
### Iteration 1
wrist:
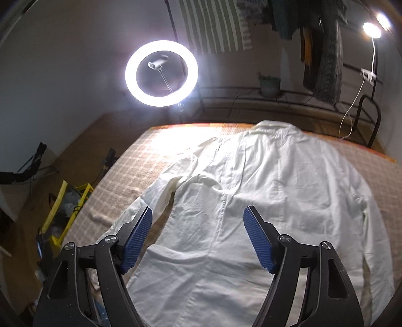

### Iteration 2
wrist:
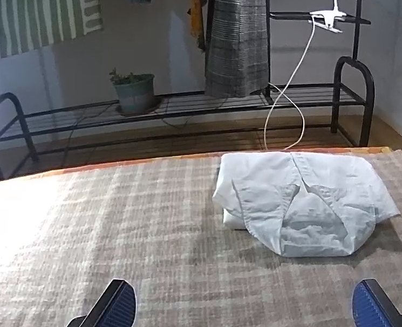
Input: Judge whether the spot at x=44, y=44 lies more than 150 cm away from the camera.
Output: no
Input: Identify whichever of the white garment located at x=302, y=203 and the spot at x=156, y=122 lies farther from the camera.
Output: the spot at x=156, y=122
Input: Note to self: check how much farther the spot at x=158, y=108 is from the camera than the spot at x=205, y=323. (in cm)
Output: 84.8 cm
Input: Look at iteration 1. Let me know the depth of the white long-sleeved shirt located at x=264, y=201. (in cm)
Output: 25.5 cm
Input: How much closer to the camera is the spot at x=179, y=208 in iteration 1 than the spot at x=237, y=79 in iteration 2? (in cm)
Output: 60.0 cm
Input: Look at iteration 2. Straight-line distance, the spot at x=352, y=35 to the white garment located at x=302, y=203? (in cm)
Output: 125.9 cm
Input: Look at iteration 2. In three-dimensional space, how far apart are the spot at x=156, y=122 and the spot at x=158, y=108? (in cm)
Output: 28.2 cm
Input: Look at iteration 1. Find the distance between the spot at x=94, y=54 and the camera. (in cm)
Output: 139.4 cm
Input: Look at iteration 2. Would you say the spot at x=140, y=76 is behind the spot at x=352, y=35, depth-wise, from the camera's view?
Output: no
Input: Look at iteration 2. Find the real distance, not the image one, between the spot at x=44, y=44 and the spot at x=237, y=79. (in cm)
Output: 66.6 cm
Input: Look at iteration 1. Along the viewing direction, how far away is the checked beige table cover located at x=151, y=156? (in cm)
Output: 48.3 cm
